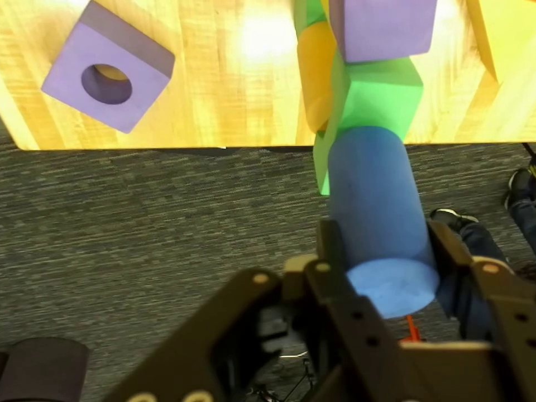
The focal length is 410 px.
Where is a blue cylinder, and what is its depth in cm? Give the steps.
Location: (376, 205)
Edge pixels: (341, 232), (422, 210)
Span in the image = sqrt((422 - 341)^2 + (232 - 210)^2) = 84 px
True span: about 3.4 cm
Depth = focal length * true span / span in the image = 410 * 3.4 / 84 = 16.6 cm
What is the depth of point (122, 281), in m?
2.694
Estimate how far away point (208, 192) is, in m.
2.132
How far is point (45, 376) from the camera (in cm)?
305.9
